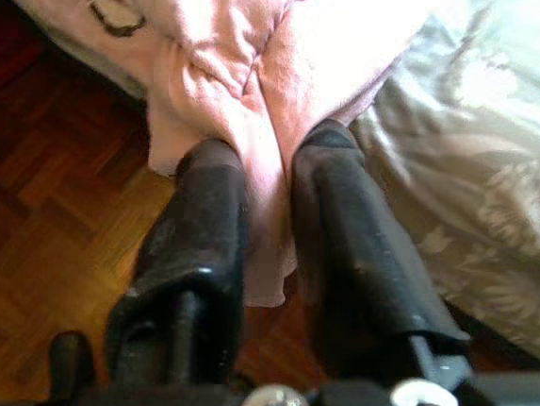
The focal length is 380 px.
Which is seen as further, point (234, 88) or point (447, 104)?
point (447, 104)

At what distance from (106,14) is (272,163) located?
16.28 inches

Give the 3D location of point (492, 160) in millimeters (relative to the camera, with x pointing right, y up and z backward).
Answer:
(206, 40, -351)

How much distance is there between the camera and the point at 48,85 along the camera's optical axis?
86.2 cm

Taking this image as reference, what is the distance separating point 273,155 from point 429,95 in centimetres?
33.1

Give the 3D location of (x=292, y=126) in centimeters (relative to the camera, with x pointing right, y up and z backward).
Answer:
(0.5, 1.6, -8.0)

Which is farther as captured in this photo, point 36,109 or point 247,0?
point 36,109

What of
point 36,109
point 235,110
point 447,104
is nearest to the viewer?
point 235,110

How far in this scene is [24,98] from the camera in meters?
0.857

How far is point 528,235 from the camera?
1.185 feet

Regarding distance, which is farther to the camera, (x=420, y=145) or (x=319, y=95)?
(x=420, y=145)

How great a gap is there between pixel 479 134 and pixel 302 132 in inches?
13.19

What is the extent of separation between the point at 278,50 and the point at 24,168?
36.93 inches

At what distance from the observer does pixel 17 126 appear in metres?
0.847

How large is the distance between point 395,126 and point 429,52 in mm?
81

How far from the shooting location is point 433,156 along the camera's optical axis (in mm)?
361

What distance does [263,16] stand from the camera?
0.285 feet

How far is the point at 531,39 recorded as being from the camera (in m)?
0.372

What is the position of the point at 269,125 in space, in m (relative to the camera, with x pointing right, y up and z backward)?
(0.000, 0.017, -0.081)

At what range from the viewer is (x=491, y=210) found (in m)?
0.361

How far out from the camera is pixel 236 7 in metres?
0.087

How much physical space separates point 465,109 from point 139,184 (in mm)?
650

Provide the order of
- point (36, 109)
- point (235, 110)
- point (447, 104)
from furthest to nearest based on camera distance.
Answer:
point (36, 109) > point (447, 104) > point (235, 110)
